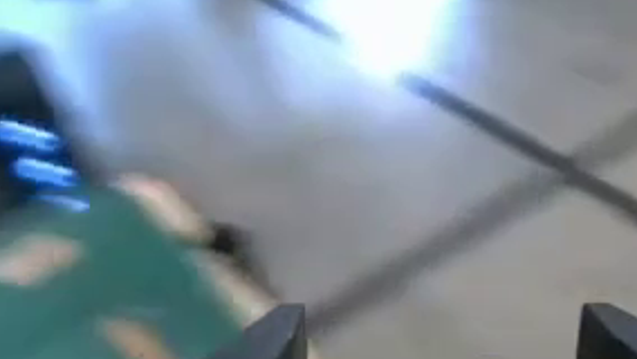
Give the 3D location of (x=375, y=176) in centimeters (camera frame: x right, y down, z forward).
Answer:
(17.8, -0.9, 221.5)

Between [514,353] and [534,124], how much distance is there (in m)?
0.91

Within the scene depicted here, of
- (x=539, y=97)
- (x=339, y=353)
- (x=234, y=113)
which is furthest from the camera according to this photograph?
(x=234, y=113)

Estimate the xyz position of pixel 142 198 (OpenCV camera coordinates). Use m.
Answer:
(-0.136, 0.016, 0.590)

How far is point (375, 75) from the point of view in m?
2.71

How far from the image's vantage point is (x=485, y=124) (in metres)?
2.31

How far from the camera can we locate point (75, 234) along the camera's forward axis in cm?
62.3

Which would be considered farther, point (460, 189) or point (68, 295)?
point (460, 189)

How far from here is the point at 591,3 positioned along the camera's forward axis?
279.0cm

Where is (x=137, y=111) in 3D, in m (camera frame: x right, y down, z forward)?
(-0.684, -0.259, 2.905)

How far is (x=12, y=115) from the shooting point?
201.8cm

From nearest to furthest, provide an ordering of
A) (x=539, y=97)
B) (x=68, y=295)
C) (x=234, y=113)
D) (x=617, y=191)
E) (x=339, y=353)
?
(x=68, y=295), (x=339, y=353), (x=617, y=191), (x=539, y=97), (x=234, y=113)

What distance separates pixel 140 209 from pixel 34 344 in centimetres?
15.4

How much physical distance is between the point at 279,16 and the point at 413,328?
2.03m

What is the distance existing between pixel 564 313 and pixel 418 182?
2.154ft

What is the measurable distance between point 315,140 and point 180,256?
1908 mm

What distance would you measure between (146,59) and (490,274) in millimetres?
2052

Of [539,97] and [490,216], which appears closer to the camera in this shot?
[490,216]

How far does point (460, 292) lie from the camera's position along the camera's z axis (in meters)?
1.74

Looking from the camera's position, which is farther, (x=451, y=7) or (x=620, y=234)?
(x=451, y=7)

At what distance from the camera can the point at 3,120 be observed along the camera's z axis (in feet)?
6.59

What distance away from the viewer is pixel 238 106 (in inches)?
108.20

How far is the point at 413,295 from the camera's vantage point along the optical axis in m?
1.77
